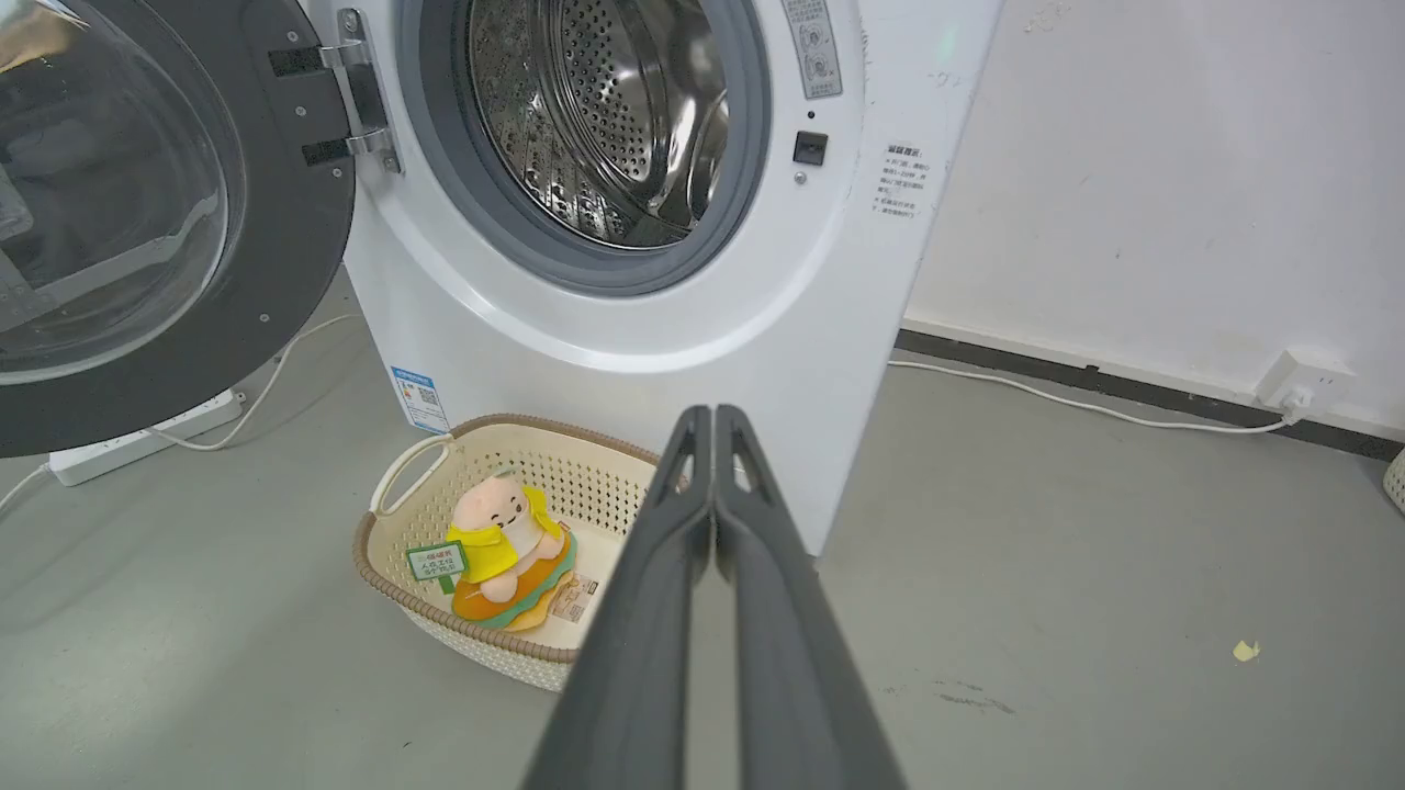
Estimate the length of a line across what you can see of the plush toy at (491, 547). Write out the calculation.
Physical size: about 13.4 cm
Opposite edges: (451, 523), (557, 587)
Size in pixels = sqrt((557 - 451)^2 + (587 - 523)^2) = 124 px
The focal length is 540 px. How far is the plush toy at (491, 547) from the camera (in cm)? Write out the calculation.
Depth = focal length * physical size / size in pixels = 540 * 13.4 / 124 = 58.4 cm
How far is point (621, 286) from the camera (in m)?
0.52
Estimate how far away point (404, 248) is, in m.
0.57
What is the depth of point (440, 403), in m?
0.71
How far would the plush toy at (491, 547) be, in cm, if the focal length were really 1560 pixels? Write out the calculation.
Depth = focal length * physical size / size in pixels = 1560 * 13.4 / 124 = 168.6 cm
